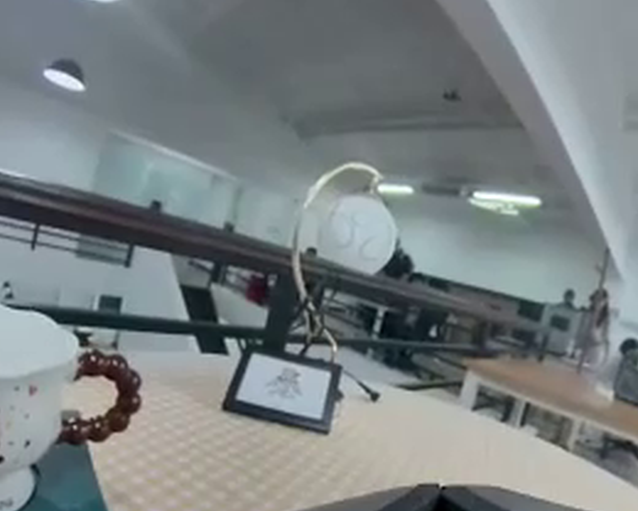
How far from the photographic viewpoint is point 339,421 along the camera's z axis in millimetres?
526

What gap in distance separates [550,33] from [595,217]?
1.864m

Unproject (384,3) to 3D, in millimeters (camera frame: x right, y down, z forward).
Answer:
(435, -2169, 2912)

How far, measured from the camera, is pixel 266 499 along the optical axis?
0.310 m

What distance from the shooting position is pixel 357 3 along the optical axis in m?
3.028

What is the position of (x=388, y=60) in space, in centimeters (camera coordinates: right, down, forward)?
(63.7, -206.3, 369.8)

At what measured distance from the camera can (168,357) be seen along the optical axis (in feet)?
2.121

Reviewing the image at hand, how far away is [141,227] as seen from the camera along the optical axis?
76.4 centimetres

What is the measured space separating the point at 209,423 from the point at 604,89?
3.571 metres

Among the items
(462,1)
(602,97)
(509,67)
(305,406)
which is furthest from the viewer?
(602,97)

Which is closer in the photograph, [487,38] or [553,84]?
[487,38]

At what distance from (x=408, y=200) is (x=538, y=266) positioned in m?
2.541

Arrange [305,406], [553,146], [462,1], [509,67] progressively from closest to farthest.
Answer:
[305,406] < [462,1] < [509,67] < [553,146]

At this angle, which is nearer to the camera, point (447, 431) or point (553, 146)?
point (447, 431)

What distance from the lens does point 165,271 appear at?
4727 millimetres

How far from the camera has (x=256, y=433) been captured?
437mm

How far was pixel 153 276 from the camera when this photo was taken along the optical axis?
4880 mm

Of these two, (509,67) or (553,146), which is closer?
(509,67)

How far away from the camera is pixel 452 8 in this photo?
4.366 ft

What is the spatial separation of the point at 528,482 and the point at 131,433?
51.7 cm

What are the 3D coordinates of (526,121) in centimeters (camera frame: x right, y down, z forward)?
(115.1, -82.2, 189.1)

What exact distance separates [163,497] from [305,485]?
13.9cm

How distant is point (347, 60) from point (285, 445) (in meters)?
4.273
